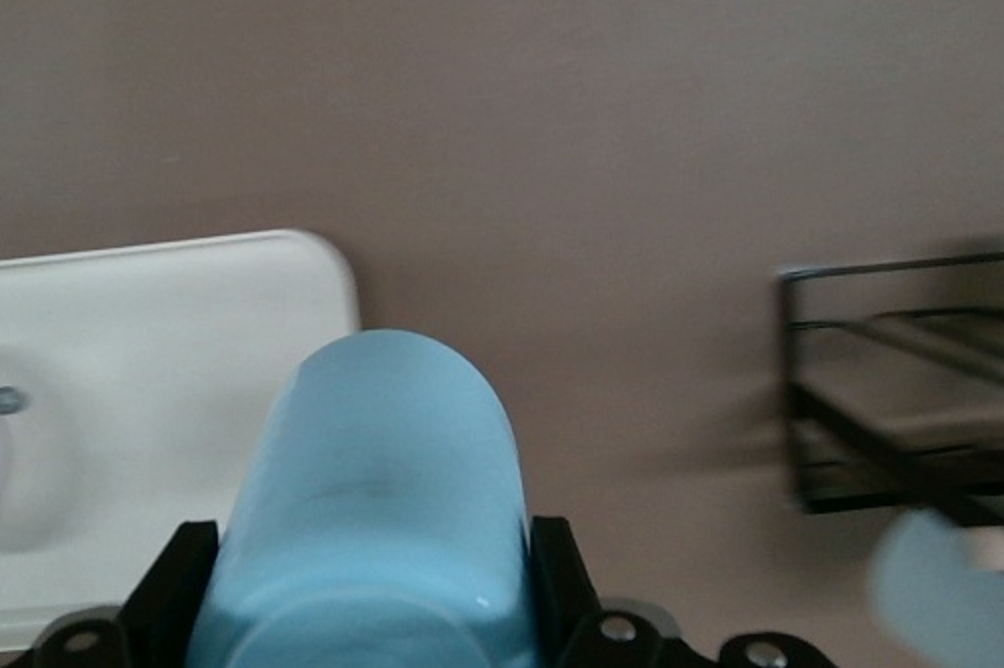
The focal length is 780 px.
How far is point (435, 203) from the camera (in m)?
0.405
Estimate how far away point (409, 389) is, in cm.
17.4
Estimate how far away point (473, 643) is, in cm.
11.7
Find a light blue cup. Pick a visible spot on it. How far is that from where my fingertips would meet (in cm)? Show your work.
Where the fingertips would meet: at (375, 551), depth ~ 16.4 cm
Light blue cup: at (367, 601), depth ~ 11.6 cm
Forward = object depth - fingertip depth = 11.6 - 16.4 = -4.8 cm
Right of the fingertips ~ 0.2 cm
Down from the fingertips ~ -1.1 cm
Total distance = sqrt(forward**2 + right**2 + down**2) = sqrt((-4.8)**2 + 0.2**2 + (-1.1)**2) = 4.9 cm
